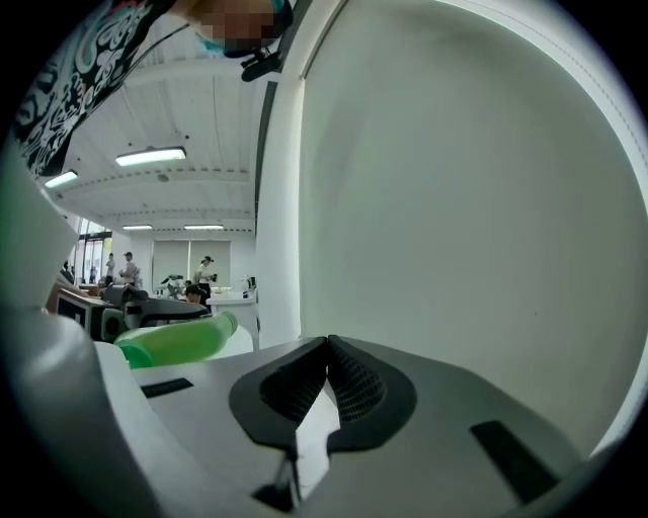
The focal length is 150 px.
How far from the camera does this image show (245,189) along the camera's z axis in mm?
3208

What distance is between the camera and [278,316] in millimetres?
668

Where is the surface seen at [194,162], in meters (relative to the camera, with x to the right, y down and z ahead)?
(-2.445, -1.825, 2.061)

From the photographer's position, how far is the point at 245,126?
1.65 meters

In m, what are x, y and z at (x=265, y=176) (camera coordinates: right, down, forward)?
(-0.303, -0.424, 0.698)

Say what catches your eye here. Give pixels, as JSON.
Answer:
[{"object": "bottle", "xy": [177, 341]}]

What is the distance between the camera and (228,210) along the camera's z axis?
4123mm

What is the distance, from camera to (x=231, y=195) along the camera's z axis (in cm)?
333.1

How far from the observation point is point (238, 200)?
3.66m

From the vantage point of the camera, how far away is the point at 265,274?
0.68m

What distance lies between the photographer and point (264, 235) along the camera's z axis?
0.69m
